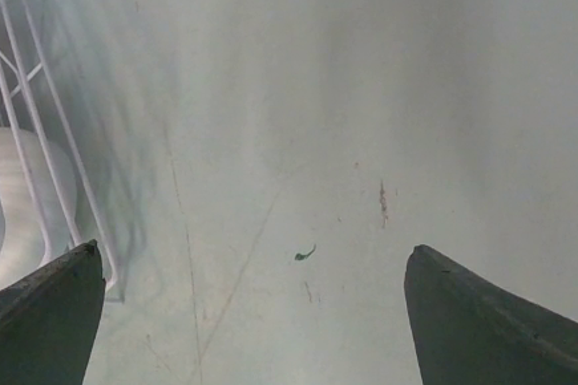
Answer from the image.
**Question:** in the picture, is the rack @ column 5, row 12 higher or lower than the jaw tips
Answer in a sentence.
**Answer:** The rack @ column 5, row 12 is higher in the picture.

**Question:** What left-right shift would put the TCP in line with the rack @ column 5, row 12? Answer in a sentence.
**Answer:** It comes to 21.5 centimeters left.

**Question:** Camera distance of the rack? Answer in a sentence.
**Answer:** I'd estimate 48.9 centimeters.

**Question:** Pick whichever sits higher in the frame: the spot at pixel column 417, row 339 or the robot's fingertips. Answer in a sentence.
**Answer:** In the frame, the robot's fingertips appear higher than the spot at pixel column 417, row 339.

